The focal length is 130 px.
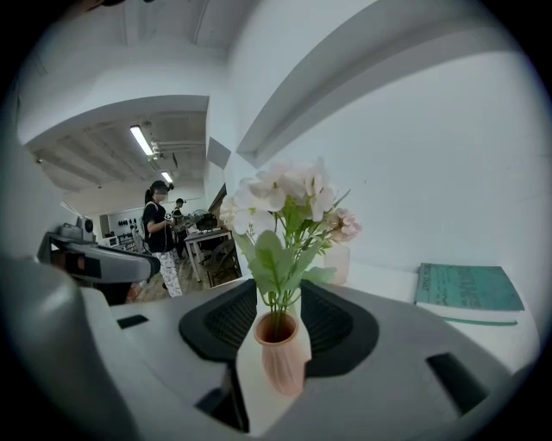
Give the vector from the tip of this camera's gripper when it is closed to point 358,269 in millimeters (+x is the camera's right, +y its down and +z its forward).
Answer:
(283, 122, 272)

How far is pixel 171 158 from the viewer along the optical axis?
9.595 ft

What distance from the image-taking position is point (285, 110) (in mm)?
548

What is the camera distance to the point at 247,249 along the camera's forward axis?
10.9 cm

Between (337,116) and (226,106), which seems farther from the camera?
(226,106)

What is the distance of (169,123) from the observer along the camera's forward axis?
2022 mm

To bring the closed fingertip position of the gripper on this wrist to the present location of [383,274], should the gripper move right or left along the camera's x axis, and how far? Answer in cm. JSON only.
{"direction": "right", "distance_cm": 32.8}

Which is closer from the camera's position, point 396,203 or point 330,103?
point 396,203

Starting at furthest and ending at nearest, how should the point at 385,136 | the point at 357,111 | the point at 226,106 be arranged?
the point at 226,106 → the point at 357,111 → the point at 385,136

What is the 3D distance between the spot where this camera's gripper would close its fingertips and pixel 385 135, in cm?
47.1

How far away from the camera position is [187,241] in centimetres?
182.6

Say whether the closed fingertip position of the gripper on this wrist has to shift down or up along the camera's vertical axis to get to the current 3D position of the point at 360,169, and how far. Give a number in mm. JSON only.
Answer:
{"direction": "up", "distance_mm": 212}

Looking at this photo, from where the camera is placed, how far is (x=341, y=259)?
327 millimetres

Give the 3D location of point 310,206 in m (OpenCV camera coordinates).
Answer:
(0.027, -0.009, 0.100)

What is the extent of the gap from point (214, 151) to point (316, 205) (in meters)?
1.195

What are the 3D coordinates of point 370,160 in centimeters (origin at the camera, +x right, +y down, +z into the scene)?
(29.5, -17.8, 33.7)

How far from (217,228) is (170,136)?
9.001 feet

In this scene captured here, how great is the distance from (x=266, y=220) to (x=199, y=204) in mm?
6212

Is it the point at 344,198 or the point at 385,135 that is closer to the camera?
the point at 385,135

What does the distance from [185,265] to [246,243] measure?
3643 mm

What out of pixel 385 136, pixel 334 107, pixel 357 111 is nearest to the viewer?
pixel 385 136

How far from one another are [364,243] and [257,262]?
44.5 cm

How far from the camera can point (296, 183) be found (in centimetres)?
9.6

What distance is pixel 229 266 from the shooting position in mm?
1519

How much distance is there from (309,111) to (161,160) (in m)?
4.322

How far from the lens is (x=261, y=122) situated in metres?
0.624

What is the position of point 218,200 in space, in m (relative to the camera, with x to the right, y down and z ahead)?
(-1.332, -0.394, 2.839)
